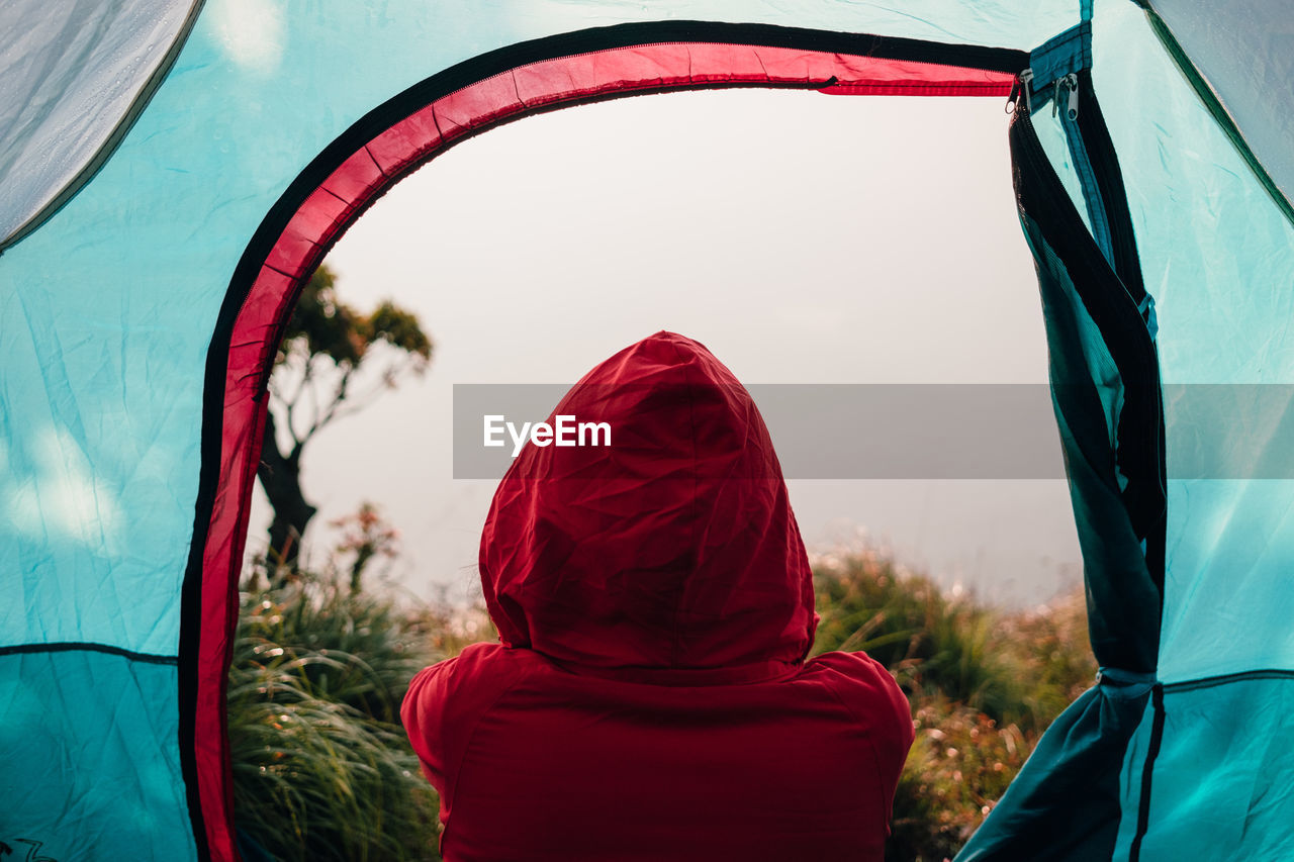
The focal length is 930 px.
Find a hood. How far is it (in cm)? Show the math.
Pixel: (651, 529)
Edge pixels: (648, 668), (656, 334)
Apparent span = √((656 - 648)² + (668 - 334)²) = 334 px
True span ≈ 30.0 cm
Distance = focal length · true span / apparent span = 930 · 30.0 / 334 = 83.5 cm
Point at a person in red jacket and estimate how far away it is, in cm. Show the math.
Pixel: (654, 651)
Edge pixels: (627, 349), (677, 861)
Apparent span = √((677 - 627)² + (861 - 349)²) = 514 px
True span ≈ 46.1 cm
Distance = focal length · true span / apparent span = 930 · 46.1 / 514 = 83.4 cm
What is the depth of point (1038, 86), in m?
1.090
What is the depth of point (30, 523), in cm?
115.9
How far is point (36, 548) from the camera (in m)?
1.167
